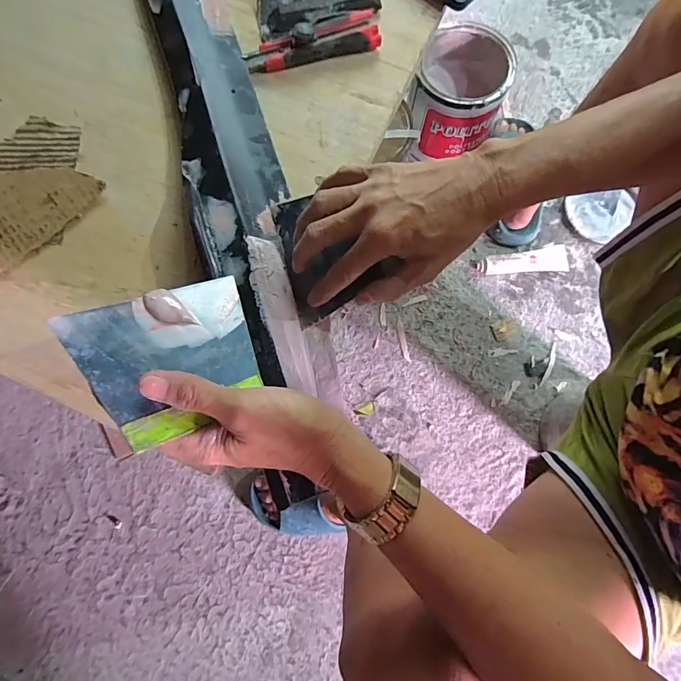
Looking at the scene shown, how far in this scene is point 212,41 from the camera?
1.355 ft

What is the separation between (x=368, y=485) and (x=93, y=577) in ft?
2.381

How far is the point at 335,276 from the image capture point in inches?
12.16

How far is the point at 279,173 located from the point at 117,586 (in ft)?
2.415

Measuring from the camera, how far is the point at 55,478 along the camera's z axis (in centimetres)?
74.4

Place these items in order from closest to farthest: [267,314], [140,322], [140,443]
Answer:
[140,443] → [140,322] → [267,314]

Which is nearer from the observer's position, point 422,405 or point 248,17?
point 248,17

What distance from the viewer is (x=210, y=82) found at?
40.0cm

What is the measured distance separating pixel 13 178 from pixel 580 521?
2.044 ft

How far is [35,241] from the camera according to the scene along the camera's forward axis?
0.380 metres

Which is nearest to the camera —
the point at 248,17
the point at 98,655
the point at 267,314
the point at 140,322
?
the point at 140,322

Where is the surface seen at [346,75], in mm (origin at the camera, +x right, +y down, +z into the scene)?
(6, -279, 431)

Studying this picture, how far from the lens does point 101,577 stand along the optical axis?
0.709m

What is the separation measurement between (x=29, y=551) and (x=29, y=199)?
0.655 m

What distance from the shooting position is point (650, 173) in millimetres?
295

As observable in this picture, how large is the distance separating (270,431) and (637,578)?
32.9 centimetres

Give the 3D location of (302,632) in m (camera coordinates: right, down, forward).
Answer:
(-0.063, 0.491, 0.692)

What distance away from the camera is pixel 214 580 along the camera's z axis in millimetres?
704

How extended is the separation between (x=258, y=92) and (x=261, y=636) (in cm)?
79.5

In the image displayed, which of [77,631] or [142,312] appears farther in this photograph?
[77,631]

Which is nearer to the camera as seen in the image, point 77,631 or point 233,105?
point 233,105

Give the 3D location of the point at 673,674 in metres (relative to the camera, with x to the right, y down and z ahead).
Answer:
(0.539, 0.540, 0.677)

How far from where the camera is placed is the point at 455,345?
2.573 feet
